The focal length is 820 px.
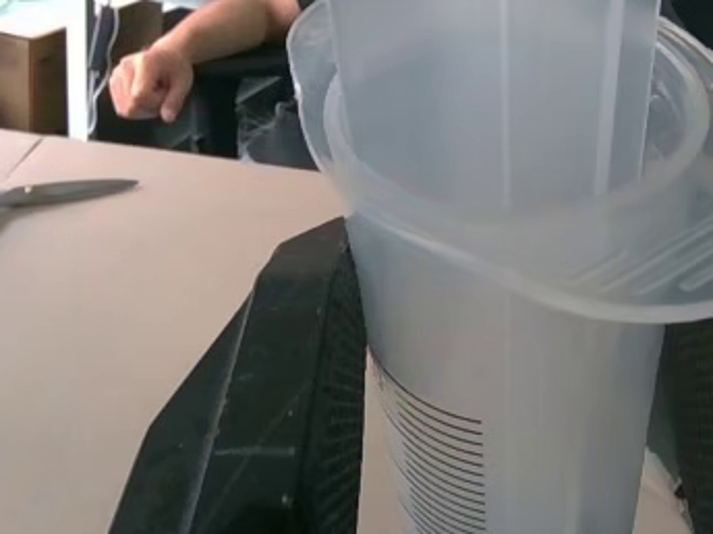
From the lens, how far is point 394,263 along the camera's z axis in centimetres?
7.9

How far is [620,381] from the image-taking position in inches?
3.21

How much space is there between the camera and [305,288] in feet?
0.258

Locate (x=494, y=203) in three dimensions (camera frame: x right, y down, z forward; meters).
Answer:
(0.012, -0.006, 0.072)

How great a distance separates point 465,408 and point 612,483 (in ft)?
0.065

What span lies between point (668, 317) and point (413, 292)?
0.94 inches

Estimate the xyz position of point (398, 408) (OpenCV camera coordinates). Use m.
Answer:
(0.005, 0.015, 0.092)

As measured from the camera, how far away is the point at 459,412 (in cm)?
8.5

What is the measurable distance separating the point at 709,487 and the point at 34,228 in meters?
0.506

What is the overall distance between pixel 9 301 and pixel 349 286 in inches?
16.11

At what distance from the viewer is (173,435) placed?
0.068 meters

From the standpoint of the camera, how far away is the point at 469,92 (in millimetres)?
68

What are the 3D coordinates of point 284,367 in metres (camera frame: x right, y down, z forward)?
(-0.006, 0.008, 0.069)

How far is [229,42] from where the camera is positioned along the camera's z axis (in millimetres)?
1050

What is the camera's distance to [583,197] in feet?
0.237

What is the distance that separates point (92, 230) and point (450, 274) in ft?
1.601

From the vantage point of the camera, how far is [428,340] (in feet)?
0.269
